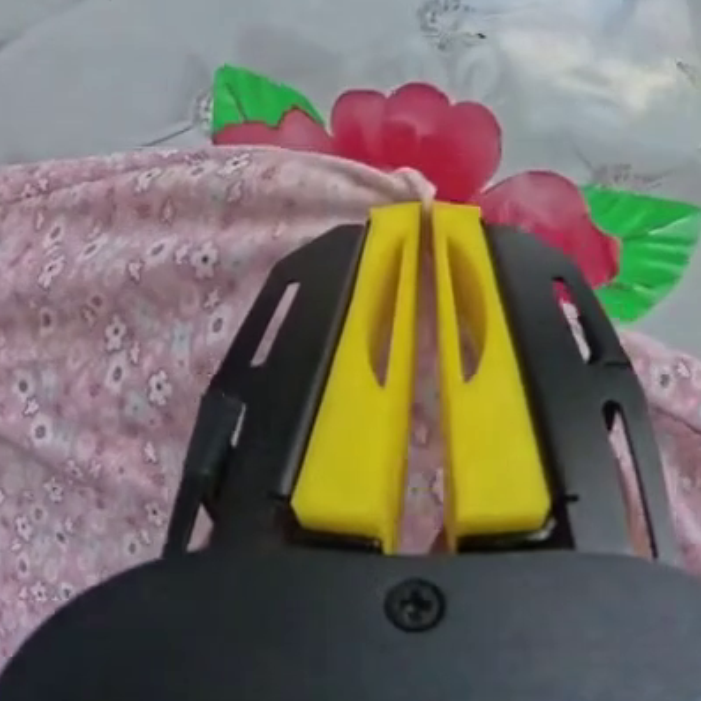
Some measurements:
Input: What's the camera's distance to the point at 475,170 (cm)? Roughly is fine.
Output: Approximately 19 cm.
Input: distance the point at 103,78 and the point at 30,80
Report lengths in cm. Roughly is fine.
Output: Around 5 cm, point to point.
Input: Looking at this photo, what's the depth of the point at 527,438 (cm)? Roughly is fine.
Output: About 7 cm.
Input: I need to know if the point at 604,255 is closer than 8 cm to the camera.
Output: nope
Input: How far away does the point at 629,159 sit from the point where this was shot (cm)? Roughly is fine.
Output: Close to 18 cm.
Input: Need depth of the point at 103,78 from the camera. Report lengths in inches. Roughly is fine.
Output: Looks like 8 in.
